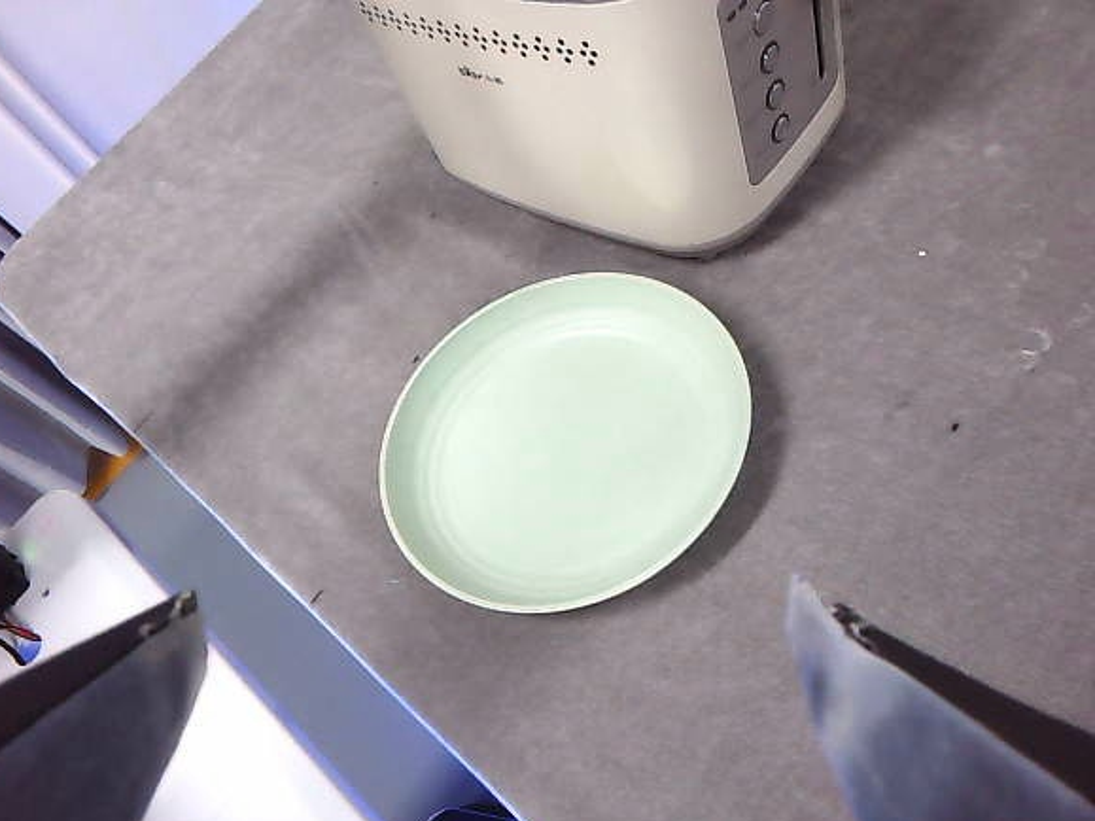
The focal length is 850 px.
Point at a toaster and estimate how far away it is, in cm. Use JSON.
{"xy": [651, 123], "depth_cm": 39.7}
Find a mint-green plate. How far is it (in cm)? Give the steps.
Location: (562, 449)
Edges: (429, 578), (702, 305)
Apparent size = √((702 - 429)² + (578 - 305)²) = 386 px
True size ≈ 19.6 cm
Depth = focal length × true size / apparent size = 850 × 19.6 / 386 = 43.2 cm
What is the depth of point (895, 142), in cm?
47.5
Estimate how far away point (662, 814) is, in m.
0.350
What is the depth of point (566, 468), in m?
0.445
